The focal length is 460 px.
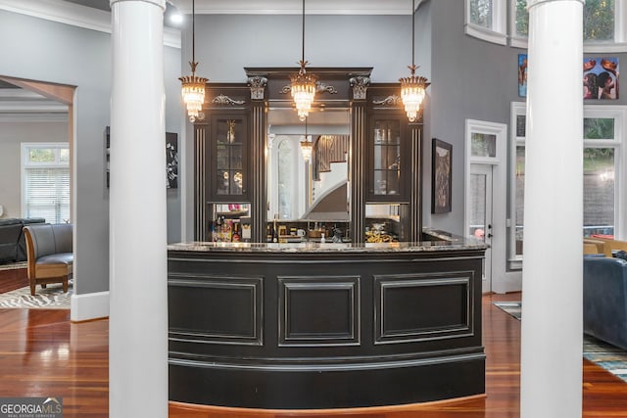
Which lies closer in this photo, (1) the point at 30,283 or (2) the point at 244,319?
(2) the point at 244,319

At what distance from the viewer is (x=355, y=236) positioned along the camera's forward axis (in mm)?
5289

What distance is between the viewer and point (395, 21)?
5.53 m

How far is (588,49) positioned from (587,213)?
2640 millimetres

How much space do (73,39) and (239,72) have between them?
1.99 meters

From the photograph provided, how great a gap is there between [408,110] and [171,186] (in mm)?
3331

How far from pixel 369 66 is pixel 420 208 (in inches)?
72.4

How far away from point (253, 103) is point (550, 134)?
3.90 metres

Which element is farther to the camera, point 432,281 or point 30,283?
point 30,283

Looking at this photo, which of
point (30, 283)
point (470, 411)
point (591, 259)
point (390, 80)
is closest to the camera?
point (470, 411)

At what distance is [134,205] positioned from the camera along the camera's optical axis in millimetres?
1789

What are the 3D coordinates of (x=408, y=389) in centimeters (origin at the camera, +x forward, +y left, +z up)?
(316, -65, -124)

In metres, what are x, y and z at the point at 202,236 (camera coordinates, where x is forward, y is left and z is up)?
(5.29, 1.28, -0.32)

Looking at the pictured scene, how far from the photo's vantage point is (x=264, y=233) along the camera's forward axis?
209 inches

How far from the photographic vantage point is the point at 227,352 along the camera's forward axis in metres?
3.12

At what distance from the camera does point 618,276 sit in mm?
4262

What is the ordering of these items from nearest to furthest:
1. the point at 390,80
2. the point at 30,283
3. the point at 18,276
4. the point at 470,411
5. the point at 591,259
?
the point at 470,411
the point at 591,259
the point at 390,80
the point at 30,283
the point at 18,276

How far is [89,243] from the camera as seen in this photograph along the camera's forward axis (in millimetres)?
5578

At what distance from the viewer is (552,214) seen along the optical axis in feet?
5.86

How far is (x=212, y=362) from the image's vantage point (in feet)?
10.2

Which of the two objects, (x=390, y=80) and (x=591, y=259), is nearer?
(x=591, y=259)

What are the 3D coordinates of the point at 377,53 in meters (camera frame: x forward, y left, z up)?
(5.57, -0.78, 1.89)

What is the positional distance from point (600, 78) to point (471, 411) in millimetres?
6472
